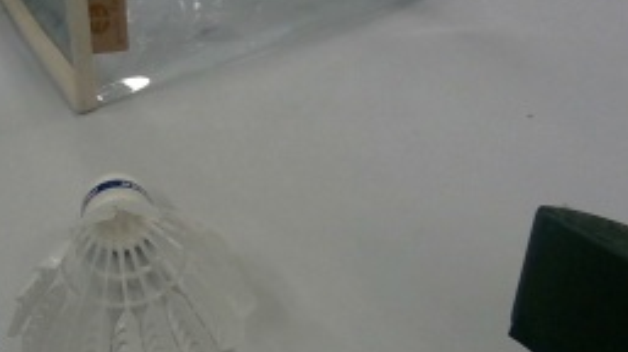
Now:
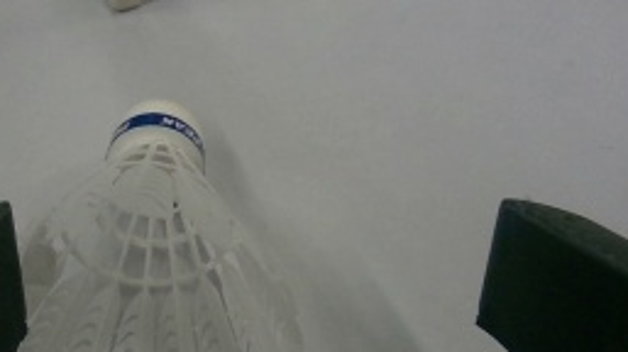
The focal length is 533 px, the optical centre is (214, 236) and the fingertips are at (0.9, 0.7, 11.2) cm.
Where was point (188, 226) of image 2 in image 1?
[150, 258]
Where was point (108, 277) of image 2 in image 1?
[98, 304]
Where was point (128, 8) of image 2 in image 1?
[88, 111]
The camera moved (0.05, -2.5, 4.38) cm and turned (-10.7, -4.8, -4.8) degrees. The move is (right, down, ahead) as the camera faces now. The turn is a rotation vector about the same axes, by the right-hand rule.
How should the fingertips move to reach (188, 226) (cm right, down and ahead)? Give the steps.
In image 1: (150, 258)
Lens distortion: small
Corrected for the turn = (150, 258) rotated by (10.7, 4.8, 4.8) degrees = (197, 155)
Parallax in y = 155 - 226 = -71 px
Pixels from centre = 155 - 236 = -81 px
Depth = (focal length * move down - pixels from centre * move ahead) / parallax = (533 * (-2.5) - (-81) * 4.38) / (-71) = (-1332.5 - (-354.78)) / (-71) = -977.72 / (-71) = 13.8 cm
Right of the camera = (x - centre x) * depth / focal length = (188 - 214) * 13.8 / 533 = -0.7 cm
Down from the camera = (y - centre y) * depth / focal length = (226 - 236) * 13.8 / 533 = -0.3 cm
From the fingertips = (right, down, depth) - fingertips = (-0.7, -0.3, 13.8) - (0.9, 0.7, 11.2) = (-1.6, -1.0, 2.6) cm
Between the fingers? no
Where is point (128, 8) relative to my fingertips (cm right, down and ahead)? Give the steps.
In image 1: (88, 111)
Lens distortion: small, but there's too little parallax to triangulate reliably
Depth by eye ≈ 20.5 cm
Right of the camera = (x - centre x) * depth / focal length = (128 - 214) * 20.5 / 533 = -3.3 cm
Down from the camera = (y - centre y) * depth / focal length = (8 - 236) * 20.5 / 533 = -8.8 cm
From the fingertips = (right, down, depth) - fingertips = (-3.3, -8.8, 20.5) - (0.9, 0.7, 11.2) = (-4.2, -9.5, 9.3) cm
Between the fingers? no
